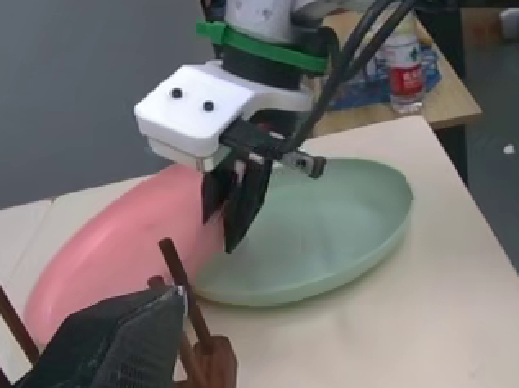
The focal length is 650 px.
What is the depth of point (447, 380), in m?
0.348
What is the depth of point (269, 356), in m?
0.387
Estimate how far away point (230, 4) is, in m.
0.337
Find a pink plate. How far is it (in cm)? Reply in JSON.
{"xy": [85, 277], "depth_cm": 35.9}
